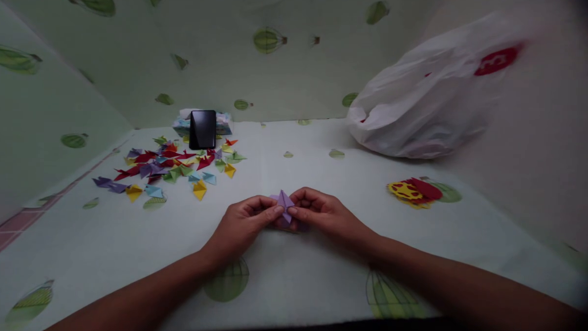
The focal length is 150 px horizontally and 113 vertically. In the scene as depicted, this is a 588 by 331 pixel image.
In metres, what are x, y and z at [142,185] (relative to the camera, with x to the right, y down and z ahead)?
(-0.348, 0.061, 0.301)

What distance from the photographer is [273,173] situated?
0.376 meters

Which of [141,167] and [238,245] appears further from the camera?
[141,167]

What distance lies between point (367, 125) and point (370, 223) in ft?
0.921

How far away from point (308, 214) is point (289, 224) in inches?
1.77

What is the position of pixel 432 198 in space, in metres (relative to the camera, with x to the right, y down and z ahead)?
(0.276, 0.087, 0.356)

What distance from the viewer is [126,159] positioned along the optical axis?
0.349 metres

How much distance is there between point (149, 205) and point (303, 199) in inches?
12.46

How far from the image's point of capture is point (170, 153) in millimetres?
390

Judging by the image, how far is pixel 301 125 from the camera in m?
0.578

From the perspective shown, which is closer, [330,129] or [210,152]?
[210,152]

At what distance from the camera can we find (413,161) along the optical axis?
0.454 m

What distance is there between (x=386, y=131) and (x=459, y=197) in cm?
23.0

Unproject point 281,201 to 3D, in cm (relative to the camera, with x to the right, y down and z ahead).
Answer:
(-2.0, 7.2, 23.0)

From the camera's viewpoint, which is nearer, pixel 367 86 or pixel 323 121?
pixel 367 86

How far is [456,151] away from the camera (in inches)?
15.93

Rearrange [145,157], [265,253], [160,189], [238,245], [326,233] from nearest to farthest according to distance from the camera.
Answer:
[238,245] → [326,233] → [265,253] → [160,189] → [145,157]

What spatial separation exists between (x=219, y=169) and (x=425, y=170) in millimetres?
510

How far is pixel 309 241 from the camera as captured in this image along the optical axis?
25.4cm

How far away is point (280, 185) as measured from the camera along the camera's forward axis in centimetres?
35.0

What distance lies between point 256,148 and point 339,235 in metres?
0.353

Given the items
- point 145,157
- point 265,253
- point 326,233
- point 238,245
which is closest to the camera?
point 238,245

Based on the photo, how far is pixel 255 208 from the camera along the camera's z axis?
23.2cm
